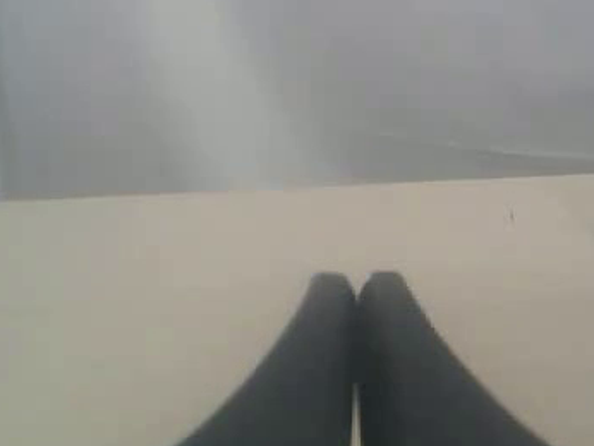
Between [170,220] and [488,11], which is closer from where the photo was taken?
[170,220]

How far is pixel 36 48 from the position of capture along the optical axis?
0.763 m

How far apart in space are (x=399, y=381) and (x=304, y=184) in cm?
81.2

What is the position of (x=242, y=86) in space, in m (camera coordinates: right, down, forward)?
(-0.053, -0.132, 0.814)

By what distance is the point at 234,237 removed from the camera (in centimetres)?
65.1

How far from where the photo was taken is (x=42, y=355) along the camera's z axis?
0.519m

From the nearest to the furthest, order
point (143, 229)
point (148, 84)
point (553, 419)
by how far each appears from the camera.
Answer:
point (553, 419), point (143, 229), point (148, 84)

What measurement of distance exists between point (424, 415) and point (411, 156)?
2.731 feet

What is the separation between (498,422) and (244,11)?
728 millimetres

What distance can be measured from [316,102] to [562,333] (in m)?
0.396

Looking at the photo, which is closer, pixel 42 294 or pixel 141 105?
pixel 42 294

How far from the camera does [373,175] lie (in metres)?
0.908

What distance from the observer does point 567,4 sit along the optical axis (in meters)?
0.801

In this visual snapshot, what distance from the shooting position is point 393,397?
0.085m

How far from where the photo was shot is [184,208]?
701 millimetres

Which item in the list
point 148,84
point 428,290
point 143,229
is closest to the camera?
point 428,290

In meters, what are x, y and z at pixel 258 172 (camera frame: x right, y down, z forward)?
(-0.039, -0.052, 0.869)

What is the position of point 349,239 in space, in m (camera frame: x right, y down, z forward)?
(0.040, 0.012, 0.645)

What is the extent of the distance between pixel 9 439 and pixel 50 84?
41.2 centimetres

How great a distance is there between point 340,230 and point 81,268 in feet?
0.623

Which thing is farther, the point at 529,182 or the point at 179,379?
the point at 529,182

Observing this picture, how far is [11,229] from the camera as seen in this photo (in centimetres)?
67.3

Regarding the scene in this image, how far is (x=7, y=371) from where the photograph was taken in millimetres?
506
